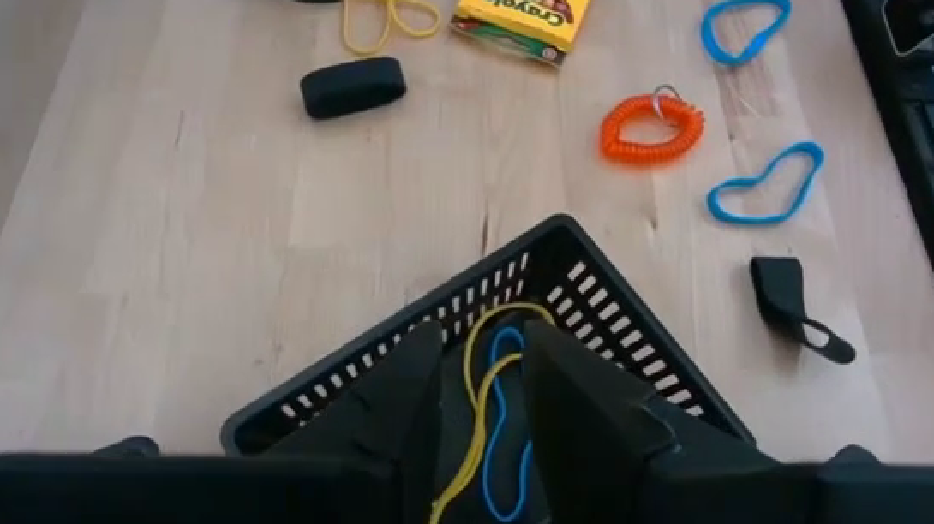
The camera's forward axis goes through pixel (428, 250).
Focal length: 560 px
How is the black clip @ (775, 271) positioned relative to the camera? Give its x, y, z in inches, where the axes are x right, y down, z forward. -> (6.6, 0.4, 10.5)
